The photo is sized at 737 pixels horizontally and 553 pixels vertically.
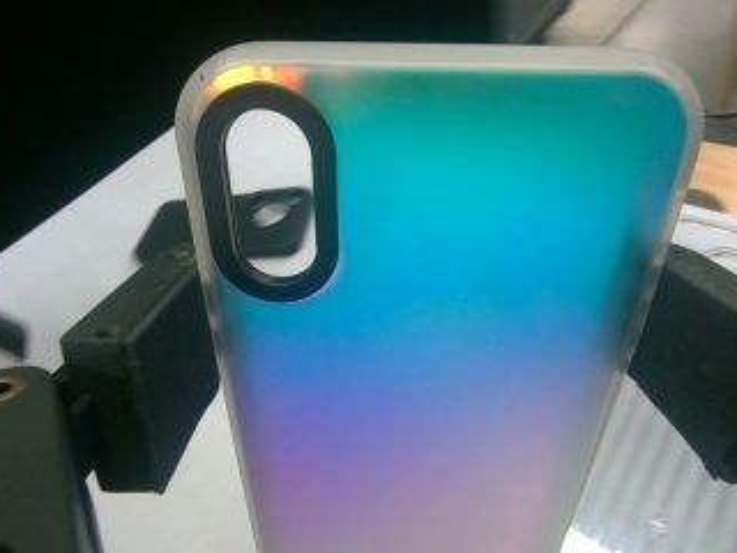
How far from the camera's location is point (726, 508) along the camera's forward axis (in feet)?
0.732

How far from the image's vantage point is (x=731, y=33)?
156.4 centimetres

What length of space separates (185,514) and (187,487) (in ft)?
0.053

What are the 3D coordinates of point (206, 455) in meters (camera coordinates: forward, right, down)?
(0.316, -0.101, 0.112)

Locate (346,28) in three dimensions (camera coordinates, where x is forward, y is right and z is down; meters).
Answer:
(1.465, -0.063, -0.726)

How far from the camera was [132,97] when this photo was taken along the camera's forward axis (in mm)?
1053

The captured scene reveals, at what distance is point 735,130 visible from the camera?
1.320m

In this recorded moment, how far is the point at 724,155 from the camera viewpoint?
0.394 m

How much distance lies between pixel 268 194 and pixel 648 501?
0.376 m

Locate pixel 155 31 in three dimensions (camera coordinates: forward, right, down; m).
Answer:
(1.079, -0.455, -0.525)

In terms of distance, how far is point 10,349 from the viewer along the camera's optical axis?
1.026 feet

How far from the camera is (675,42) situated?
1.622 m

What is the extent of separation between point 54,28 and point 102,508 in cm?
95.1

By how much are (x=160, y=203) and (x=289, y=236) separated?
18.0cm

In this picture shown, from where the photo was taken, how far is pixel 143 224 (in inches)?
19.61

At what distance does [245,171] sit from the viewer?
0.516 meters

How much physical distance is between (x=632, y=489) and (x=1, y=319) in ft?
1.227
